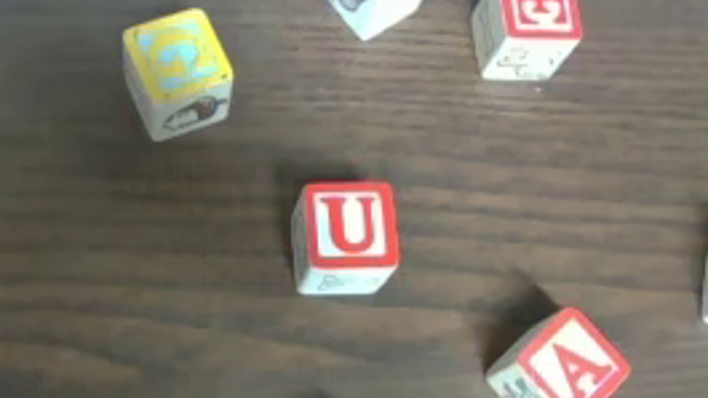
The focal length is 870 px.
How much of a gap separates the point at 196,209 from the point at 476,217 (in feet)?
0.347

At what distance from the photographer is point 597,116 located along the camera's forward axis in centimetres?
36.4

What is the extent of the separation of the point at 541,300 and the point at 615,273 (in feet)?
0.109

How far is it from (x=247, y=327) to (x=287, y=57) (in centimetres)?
10.9

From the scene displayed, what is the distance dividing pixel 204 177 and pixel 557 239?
0.136 metres

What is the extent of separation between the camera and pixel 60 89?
12.58 inches

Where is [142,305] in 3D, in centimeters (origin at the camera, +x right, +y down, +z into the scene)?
(-7.3, 3.7, 29.5)

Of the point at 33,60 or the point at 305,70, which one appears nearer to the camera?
the point at 33,60

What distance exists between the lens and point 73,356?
0.283 metres

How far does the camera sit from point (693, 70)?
38.3 centimetres

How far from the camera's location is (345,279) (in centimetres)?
29.2

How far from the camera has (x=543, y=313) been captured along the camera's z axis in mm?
326

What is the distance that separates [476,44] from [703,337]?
0.144 metres

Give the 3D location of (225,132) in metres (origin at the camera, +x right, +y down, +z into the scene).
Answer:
(-0.048, -0.024, 0.327)

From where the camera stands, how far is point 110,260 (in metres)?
0.299

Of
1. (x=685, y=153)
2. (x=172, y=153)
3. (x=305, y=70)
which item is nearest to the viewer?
(x=172, y=153)

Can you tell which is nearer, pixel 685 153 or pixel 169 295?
pixel 169 295

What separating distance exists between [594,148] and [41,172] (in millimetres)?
213

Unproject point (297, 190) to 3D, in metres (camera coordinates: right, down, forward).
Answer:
(-0.021, -0.002, 0.324)

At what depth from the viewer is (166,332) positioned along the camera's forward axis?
293 millimetres

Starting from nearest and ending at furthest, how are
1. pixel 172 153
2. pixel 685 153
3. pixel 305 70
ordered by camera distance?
pixel 172 153 → pixel 305 70 → pixel 685 153

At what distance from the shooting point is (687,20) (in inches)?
15.47

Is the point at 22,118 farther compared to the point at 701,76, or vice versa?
the point at 701,76
